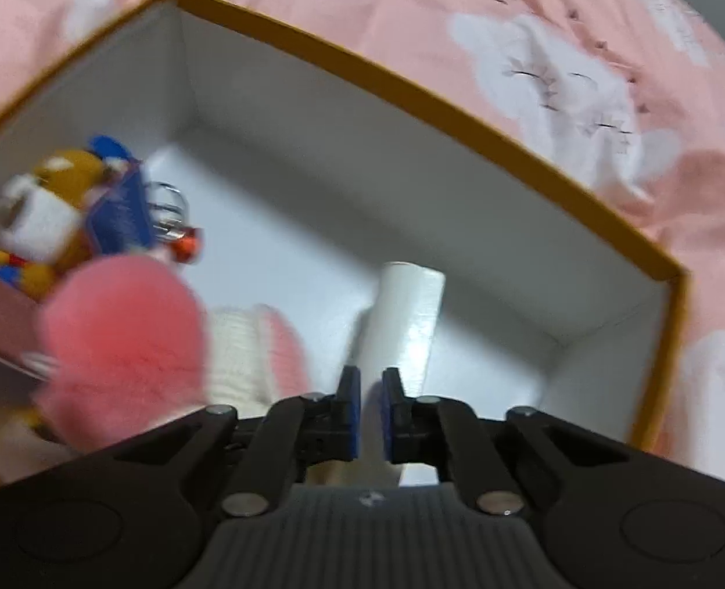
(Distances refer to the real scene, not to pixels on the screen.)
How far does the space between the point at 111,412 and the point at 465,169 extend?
172 millimetres

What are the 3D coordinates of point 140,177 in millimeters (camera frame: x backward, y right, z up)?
(-171, -99, 51)

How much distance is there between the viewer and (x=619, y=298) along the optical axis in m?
0.185

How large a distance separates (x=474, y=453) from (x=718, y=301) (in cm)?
26.0

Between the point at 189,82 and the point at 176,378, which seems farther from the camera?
the point at 189,82

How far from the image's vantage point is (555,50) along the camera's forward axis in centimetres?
31.5

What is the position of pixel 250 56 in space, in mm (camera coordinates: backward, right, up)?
(-192, -58, 120)

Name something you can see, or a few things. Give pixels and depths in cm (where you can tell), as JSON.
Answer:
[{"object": "red panda plush", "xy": [50, 222], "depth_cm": 14.3}, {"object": "pink pompom", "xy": [119, 337], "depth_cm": 13.4}, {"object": "white tube", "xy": [404, 326]}]

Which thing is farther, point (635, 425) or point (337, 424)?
point (635, 425)

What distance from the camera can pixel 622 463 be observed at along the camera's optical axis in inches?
2.49

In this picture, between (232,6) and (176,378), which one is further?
(232,6)

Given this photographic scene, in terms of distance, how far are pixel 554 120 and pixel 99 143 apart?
0.328 m

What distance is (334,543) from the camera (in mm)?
49

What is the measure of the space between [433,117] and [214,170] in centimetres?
15.5

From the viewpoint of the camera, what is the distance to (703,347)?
8.03 inches

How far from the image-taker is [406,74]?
11.68 inches

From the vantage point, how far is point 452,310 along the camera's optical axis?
0.809 feet

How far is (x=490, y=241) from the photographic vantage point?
8.37 inches
